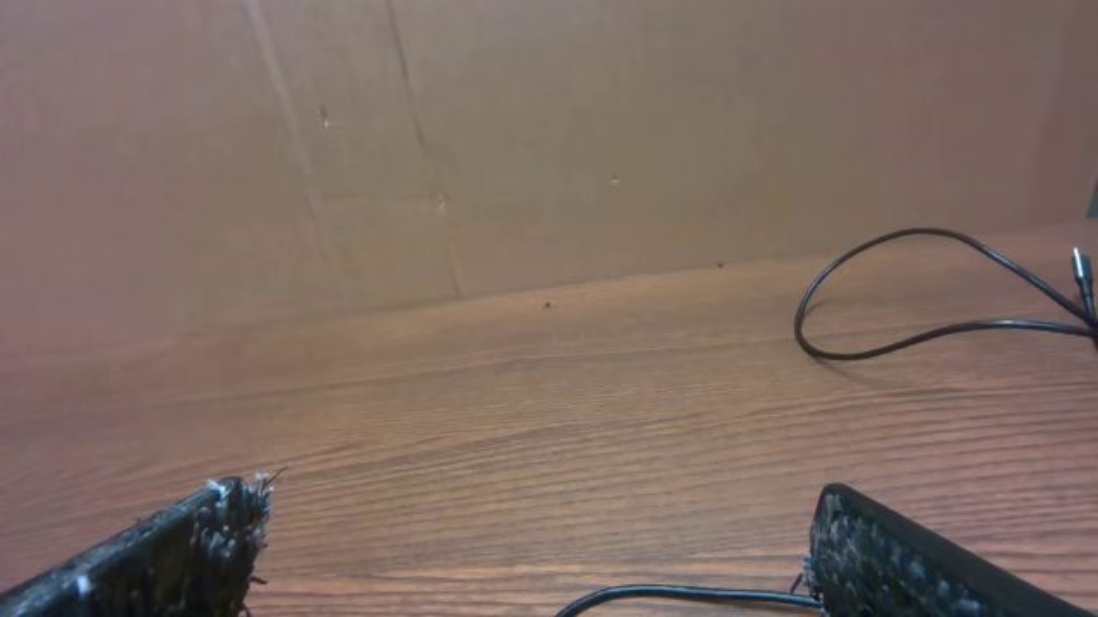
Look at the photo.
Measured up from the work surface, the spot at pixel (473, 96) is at 218mm.
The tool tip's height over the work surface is 187mm.
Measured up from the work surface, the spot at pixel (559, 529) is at 0mm.
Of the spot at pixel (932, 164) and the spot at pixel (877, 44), the spot at pixel (932, 164) is lower.
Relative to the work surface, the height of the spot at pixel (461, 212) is 102mm.
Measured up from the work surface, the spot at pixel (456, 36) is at 275mm.
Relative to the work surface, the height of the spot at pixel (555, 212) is 86mm.
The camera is 258mm above the work surface.
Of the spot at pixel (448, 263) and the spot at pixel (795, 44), the spot at pixel (795, 44) is higher.
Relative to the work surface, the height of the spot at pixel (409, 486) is 0mm.
